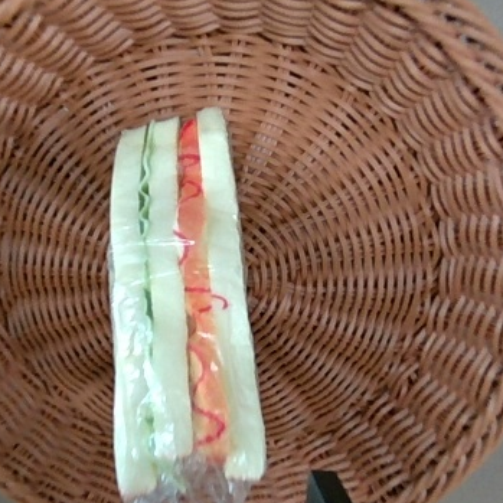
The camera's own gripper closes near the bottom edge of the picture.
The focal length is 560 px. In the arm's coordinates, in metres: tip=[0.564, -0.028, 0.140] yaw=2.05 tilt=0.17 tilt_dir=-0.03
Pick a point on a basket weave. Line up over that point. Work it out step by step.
Basket weave: pixel (404, 202)
Where the gripper would land: (155, 444)
Error right in the picture ≈ 0.103 m
Error up in the picture ≈ 0.061 m
Picture right, in the arm's axes = (cos(yaw), sin(yaw)) = (cos(2.05), sin(2.05)) = (-0.461, 0.887)
Picture up, in the arm's axes = (-sin(yaw), cos(yaw)) = (-0.887, -0.461)
Move = error right × picture right + error up × picture up = 0.103 × (-0.461, 0.887) + 0.061 × (-0.887, -0.461) = (-0.102, 0.063) m
Goal = tip + move = (0.564, -0.028) + (-0.102, 0.063) = (0.462, 0.035) m
Distance to move = √((-0.102)² + 0.063²) = 0.120 m
Lined up to begin with (within 0.02 m)? 0.120 ≥ 0.02, so no
